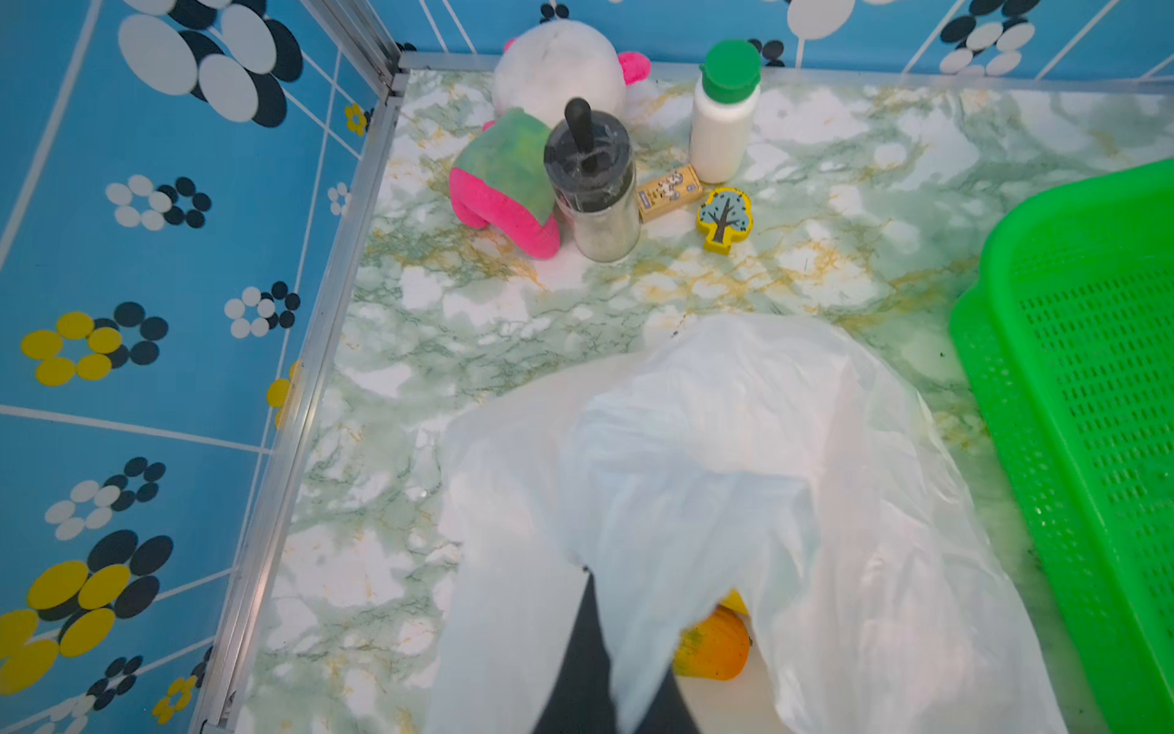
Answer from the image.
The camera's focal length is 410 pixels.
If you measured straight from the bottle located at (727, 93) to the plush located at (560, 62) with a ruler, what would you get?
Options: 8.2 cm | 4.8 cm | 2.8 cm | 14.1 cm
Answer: 14.1 cm
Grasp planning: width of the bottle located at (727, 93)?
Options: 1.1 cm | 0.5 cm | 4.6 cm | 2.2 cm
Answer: 4.6 cm
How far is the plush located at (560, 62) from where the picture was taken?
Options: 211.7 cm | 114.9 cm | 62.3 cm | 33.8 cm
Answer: 33.8 cm
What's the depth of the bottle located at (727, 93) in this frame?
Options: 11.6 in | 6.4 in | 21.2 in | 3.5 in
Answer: 11.6 in
